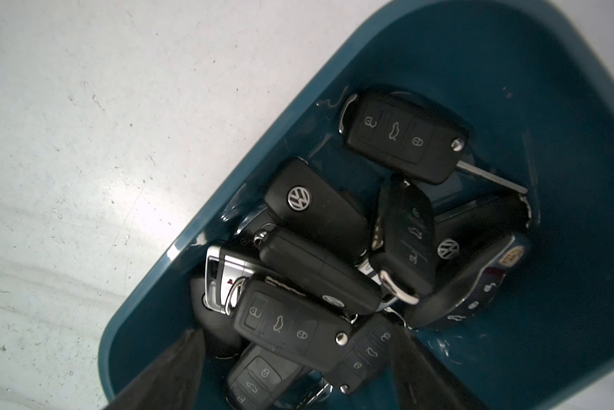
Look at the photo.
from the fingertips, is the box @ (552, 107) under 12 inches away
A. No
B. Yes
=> B
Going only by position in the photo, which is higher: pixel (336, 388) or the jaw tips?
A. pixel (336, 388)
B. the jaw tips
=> B
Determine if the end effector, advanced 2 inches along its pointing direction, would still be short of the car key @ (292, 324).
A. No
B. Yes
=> A
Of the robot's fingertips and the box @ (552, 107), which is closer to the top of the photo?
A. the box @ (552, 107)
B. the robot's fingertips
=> A
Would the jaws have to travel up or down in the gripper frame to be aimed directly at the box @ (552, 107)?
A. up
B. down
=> A
